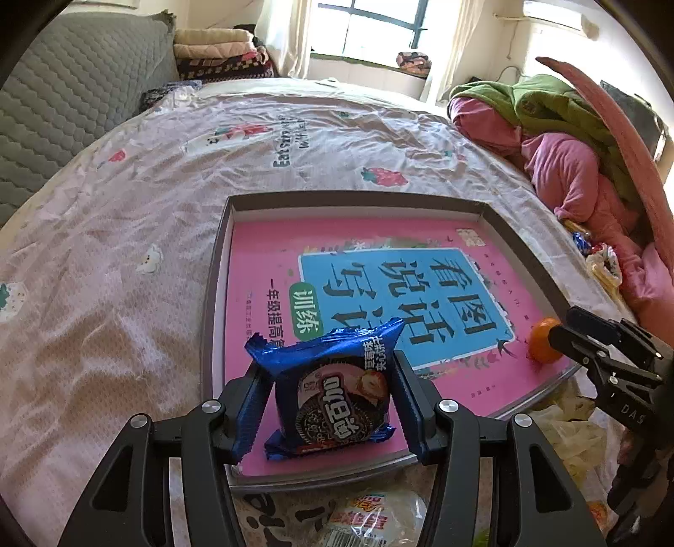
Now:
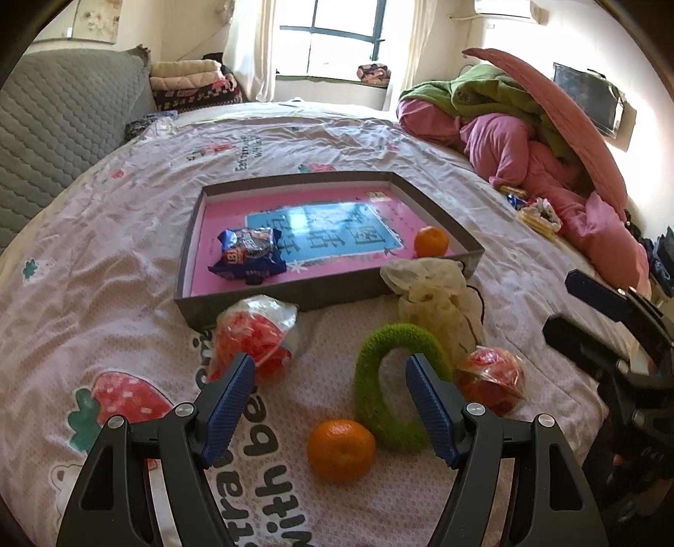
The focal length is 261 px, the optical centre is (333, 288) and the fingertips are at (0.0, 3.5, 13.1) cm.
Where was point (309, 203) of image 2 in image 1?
[386, 241]
